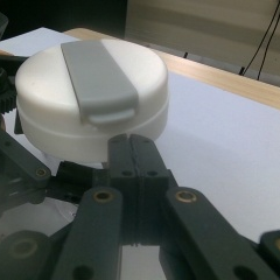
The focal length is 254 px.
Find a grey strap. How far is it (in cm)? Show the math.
Pixel: (97, 82)
Endpoints: (73, 88), (124, 74)
Size in the image = √((124 - 73)² + (88 - 74)²) = 53 px
Physical size ≈ 2.1 cm
Distance from the camera = focal length × physical size / size in the image = 254 × 2.1 / 53 = 10.1 cm
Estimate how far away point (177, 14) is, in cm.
136.4
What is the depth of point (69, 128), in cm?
10.9
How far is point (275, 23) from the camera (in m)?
1.125
